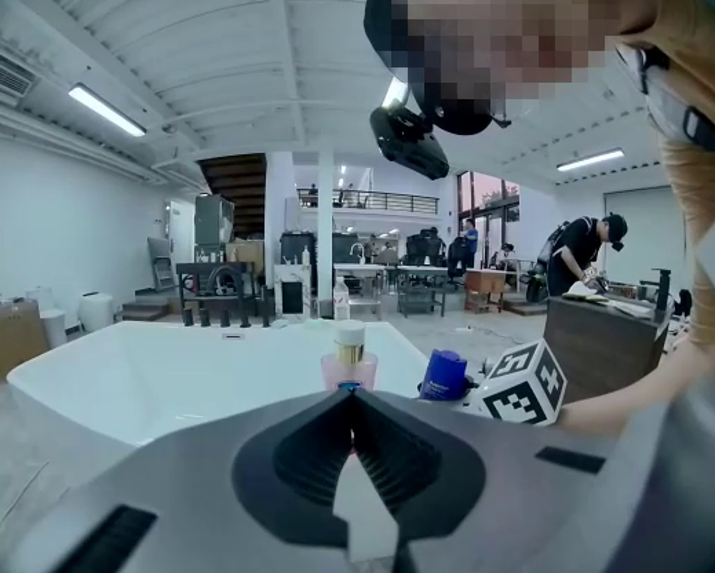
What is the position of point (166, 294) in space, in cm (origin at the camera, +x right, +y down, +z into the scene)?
(-368.6, 13.4, 313.4)

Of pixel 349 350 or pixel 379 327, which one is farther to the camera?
pixel 379 327

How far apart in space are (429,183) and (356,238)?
3.267m

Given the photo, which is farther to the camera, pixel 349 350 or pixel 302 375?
pixel 302 375

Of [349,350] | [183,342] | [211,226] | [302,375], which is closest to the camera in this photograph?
[349,350]

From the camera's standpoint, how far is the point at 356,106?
2.200 m

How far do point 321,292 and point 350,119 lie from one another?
8.345ft

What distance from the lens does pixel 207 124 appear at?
2.119m

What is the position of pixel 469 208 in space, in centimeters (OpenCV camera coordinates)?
(309.8, -215.8, 525.4)

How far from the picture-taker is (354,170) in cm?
497.7

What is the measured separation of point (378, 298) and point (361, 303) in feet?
1.142

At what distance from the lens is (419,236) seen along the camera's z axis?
153.15 inches

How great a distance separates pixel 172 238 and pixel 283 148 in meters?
3.251

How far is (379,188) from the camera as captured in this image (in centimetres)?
490.3

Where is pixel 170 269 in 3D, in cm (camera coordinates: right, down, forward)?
(-393.1, -38.1, 345.6)

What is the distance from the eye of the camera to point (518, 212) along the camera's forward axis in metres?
4.539

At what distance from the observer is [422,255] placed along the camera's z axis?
3.859 m

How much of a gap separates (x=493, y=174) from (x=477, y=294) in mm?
2306

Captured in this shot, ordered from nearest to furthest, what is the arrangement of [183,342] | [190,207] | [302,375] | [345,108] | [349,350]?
[349,350], [302,375], [183,342], [345,108], [190,207]

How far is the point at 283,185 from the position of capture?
12.166 feet

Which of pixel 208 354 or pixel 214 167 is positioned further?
pixel 214 167

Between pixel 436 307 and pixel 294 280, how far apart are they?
248.9 cm

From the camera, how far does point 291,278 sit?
8.335ft
